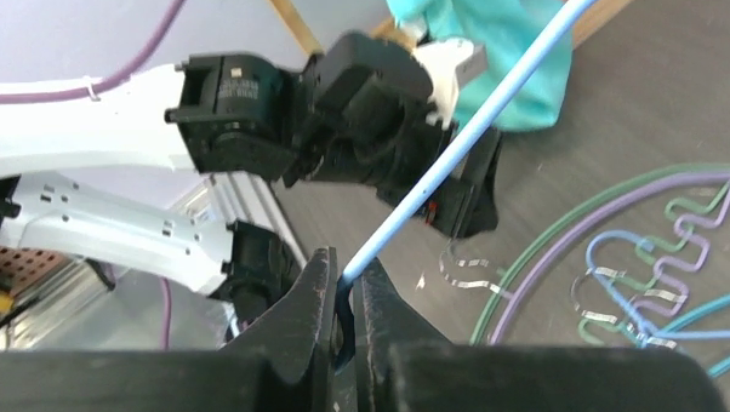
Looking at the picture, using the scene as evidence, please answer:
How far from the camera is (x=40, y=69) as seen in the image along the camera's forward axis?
2.104ft

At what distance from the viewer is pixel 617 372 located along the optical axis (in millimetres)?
34

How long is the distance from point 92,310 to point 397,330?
0.86 m

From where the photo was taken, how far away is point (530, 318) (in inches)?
20.41

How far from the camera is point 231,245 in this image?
0.52 m

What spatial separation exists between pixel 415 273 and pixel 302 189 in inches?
9.13

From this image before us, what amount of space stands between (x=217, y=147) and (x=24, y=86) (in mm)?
143

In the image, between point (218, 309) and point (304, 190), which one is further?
point (304, 190)

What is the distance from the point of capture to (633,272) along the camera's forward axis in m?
0.50

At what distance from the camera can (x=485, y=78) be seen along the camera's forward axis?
1.690ft

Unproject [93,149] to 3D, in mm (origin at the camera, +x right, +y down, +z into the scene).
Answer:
(-187, -39, 355)

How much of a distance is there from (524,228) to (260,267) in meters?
0.28

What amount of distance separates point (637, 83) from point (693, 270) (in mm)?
236

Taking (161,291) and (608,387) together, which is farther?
(161,291)

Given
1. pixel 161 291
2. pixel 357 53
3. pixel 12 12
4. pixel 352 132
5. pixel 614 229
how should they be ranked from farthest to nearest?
pixel 161 291
pixel 12 12
pixel 614 229
pixel 352 132
pixel 357 53

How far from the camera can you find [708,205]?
496 millimetres

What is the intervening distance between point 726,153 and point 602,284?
180mm

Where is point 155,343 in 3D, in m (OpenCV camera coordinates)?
(-0.291, 0.191, 0.723)

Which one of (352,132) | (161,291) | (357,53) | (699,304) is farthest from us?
(161,291)

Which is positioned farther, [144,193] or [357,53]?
[144,193]

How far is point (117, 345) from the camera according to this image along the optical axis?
2.479ft

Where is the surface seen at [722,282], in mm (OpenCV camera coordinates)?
(311, 67, 460)

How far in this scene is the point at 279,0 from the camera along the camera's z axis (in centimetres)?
53.9
